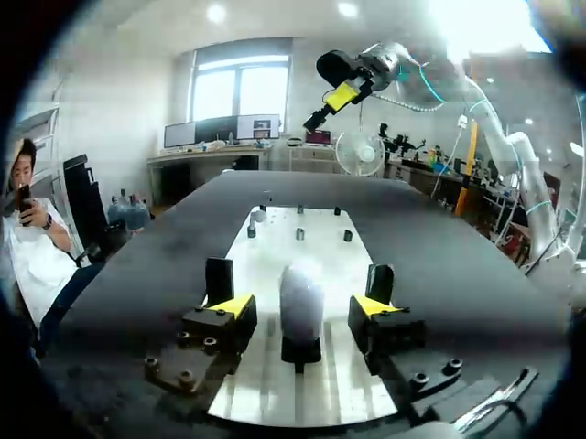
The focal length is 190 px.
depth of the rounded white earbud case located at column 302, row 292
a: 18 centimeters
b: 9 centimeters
b
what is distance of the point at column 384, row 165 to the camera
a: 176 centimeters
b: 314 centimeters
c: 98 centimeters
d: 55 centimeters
a
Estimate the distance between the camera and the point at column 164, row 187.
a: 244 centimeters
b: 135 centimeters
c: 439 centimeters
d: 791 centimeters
a
